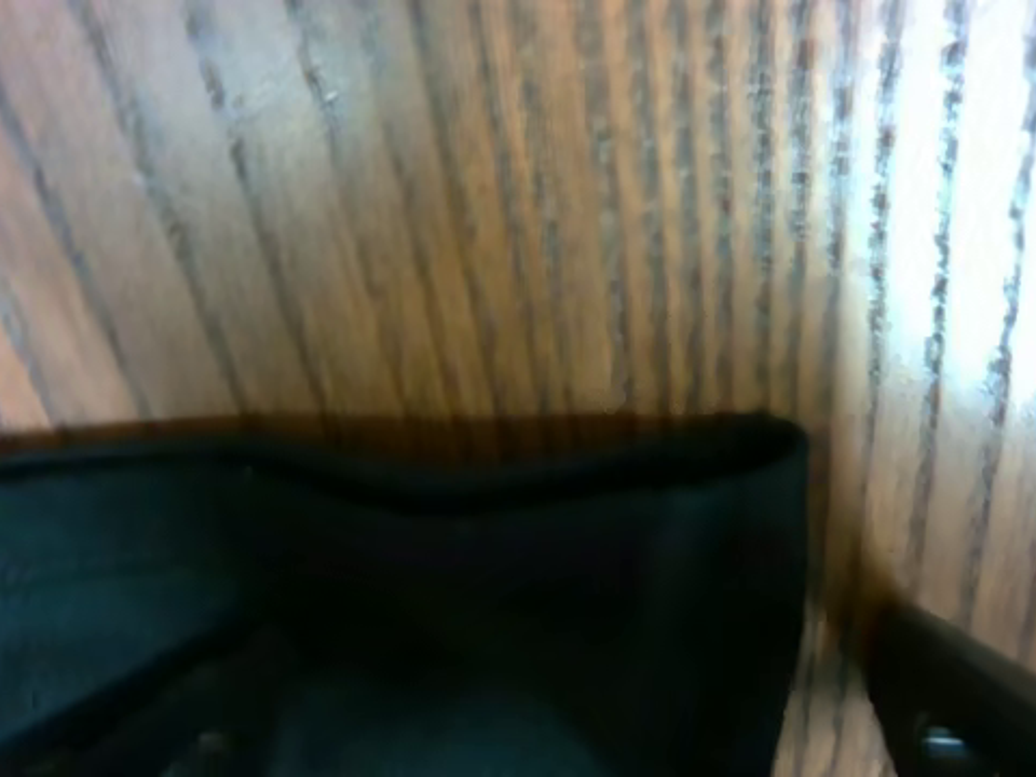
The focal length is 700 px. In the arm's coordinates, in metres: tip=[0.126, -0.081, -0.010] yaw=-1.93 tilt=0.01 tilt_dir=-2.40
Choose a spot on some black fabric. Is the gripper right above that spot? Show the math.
Black fabric: pixel (275, 605)
Where the gripper would land: (577, 642)
Gap right in the image ≈ -0.039 m
Gap up in the image ≈ 0.007 m
Image right, in the arm's axes = (cos(yaw), sin(yaw)) = (cos(-1.93), sin(-1.93)) = (-0.352, -0.936)
Image up, in the arm's axes = (-sin(yaw), cos(yaw)) = (0.936, -0.352)
Move = gap right * image right + gap up * image up = -0.039 * (-0.352, -0.936) + 0.007 * (0.936, -0.352) = (0.020, 0.034) m
Target = tip + move = (0.126, -0.081) + (0.020, 0.034) = (0.146, -0.047) m
Length of the move = sqrt(0.020^2 + 0.034^2) = 0.039 m
Lined up (within 0.02 m)? 0.039 >= 0.02, so no
